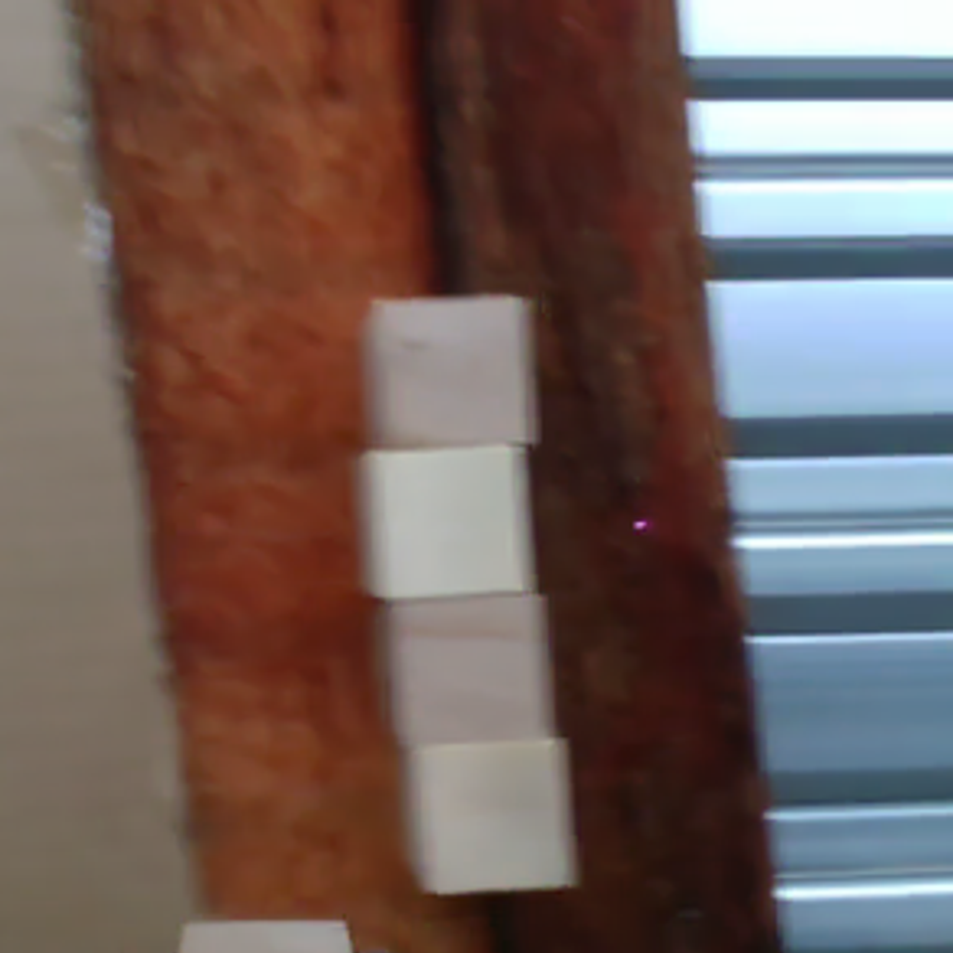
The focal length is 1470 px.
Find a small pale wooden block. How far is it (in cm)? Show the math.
Location: (452, 354)
Edges: (371, 375), (531, 367)
Span in the image = sqrt((531 - 371)^2 + (375 - 367)^2) = 160 px
Physical span ≈ 3.2 cm
Depth = focal length * physical span / span in the image = 1470 * 3.2 / 160 = 29.4 cm
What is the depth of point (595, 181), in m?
0.325
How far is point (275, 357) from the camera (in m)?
0.322
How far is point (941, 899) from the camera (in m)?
0.338
